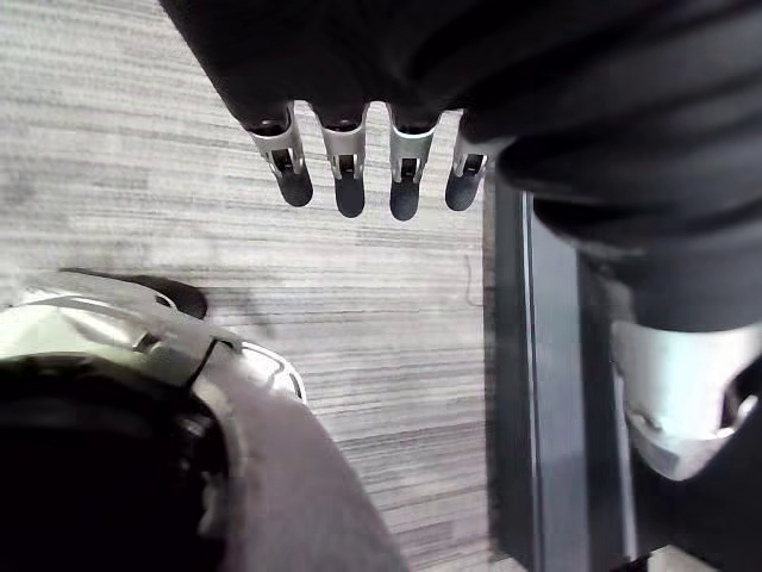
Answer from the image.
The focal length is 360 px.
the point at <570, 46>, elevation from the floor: 57 cm
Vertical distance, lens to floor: 61 cm
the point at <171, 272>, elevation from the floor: 0 cm
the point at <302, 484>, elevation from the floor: 49 cm
